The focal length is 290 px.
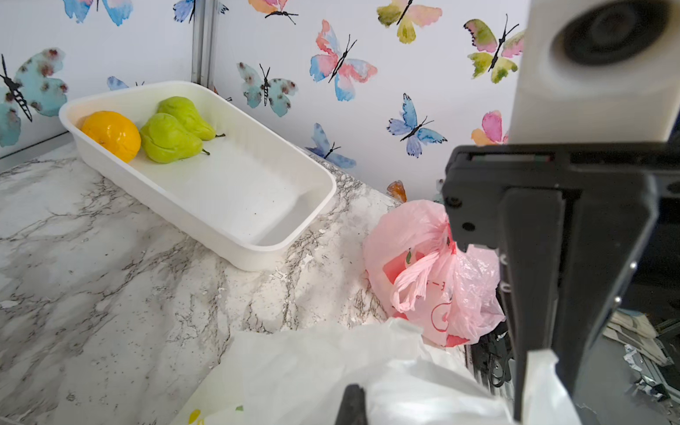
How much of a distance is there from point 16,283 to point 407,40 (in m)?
0.69

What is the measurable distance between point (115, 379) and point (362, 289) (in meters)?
0.33

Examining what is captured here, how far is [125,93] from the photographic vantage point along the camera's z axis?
492 mm

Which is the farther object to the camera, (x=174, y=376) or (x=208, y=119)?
(x=208, y=119)

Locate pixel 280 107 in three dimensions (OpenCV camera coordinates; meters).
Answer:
(-0.148, -0.248, 0.773)

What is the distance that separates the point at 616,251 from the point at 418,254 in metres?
0.36

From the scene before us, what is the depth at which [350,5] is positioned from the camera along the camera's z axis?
0.62 m

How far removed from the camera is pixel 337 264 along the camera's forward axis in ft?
1.69

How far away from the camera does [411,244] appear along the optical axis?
45.0 cm

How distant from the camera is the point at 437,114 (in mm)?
673

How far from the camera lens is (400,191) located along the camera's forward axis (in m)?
0.80

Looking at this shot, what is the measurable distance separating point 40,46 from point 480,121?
0.75 meters

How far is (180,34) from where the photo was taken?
0.65 metres

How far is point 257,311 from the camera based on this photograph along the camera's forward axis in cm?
40.1

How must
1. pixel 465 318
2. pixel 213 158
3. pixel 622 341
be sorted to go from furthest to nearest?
pixel 622 341 > pixel 213 158 > pixel 465 318

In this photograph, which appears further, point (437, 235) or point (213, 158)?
point (213, 158)

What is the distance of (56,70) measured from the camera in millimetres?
466

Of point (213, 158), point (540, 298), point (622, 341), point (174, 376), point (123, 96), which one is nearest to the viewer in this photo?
point (540, 298)

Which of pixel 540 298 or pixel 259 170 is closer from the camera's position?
pixel 540 298

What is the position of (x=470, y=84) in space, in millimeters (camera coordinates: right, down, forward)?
(279, -252, 623)

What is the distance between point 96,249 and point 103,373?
5.82 inches

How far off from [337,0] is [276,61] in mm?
186

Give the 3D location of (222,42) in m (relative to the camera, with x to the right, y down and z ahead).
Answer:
(-0.272, -0.370, 0.730)
